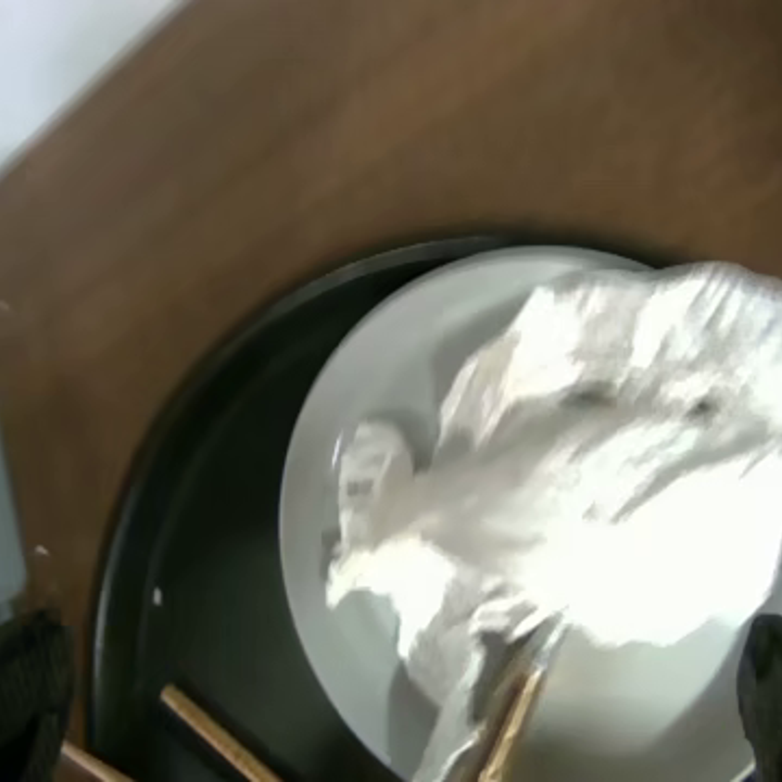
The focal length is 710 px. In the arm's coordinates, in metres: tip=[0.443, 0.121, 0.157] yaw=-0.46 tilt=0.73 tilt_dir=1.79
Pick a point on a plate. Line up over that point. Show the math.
Plate: at (637, 720)
Where the gripper would land: (601, 561)
Offset right in the picture ~ -0.002 m
Offset up in the picture ~ -0.057 m
Picture right, in the arm's axes = (cos(yaw), sin(yaw)) = (cos(-0.46), sin(-0.46)) = (0.896, -0.444)
Picture up, in the arm's axes = (-sin(yaw), cos(yaw)) = (0.444, 0.896)
Move = offset right * picture right + offset up * picture up = -0.002 * (0.896, -0.444) + (-0.057) * (0.444, 0.896) = (-0.027, -0.050) m
Target = tip + move = (0.443, 0.121) + (-0.027, -0.050) = (0.416, 0.071) m
Length of the move = sqrt((-0.027)**2 + (-0.050)**2) = 0.057 m
Already lined up (within 0.02 m)? 0.057 >= 0.02, so no
